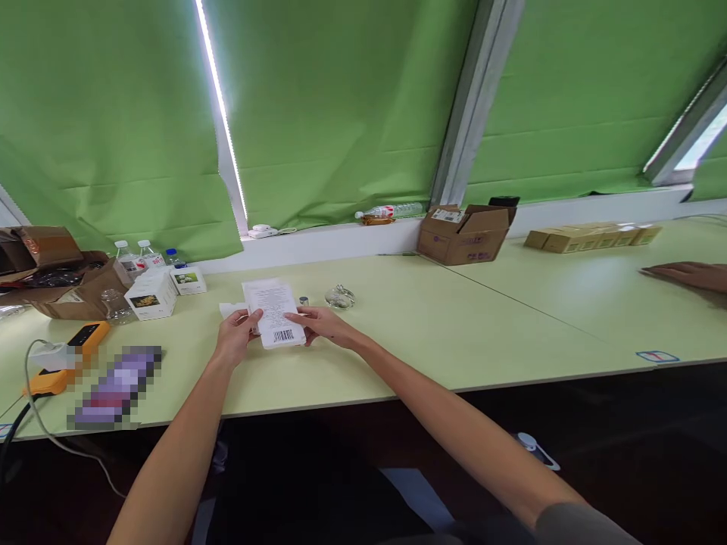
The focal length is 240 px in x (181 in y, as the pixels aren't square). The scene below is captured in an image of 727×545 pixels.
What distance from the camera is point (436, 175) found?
93.5cm

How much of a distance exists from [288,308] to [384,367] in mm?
185

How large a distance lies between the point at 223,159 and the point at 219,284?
0.498 meters

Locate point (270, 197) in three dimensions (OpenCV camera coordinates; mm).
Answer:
(-298, -339, 748)

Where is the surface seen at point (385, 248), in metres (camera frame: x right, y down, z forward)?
(0.066, -0.108, 0.901)

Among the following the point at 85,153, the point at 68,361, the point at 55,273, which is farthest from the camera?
the point at 85,153

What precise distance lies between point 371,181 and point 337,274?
404mm

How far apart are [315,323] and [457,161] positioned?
2.691 feet

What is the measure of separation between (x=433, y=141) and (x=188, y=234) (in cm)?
83.9

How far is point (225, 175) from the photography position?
604mm

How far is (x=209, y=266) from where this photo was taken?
736 millimetres

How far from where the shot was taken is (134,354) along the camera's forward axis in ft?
1.031

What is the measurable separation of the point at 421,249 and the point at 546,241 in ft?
1.136

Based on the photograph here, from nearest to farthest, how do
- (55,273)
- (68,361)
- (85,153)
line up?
1. (68,361)
2. (55,273)
3. (85,153)

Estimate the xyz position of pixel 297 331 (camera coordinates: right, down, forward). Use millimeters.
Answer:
(-112, 139, 414)

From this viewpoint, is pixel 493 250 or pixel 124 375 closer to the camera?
pixel 124 375

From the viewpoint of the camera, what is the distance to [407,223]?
0.896m

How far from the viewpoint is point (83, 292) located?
1.215ft

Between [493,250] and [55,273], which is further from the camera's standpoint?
[493,250]

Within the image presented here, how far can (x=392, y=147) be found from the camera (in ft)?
2.571

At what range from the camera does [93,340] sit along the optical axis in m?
0.340

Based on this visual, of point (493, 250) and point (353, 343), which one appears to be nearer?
point (353, 343)

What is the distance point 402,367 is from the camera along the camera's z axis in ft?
1.264
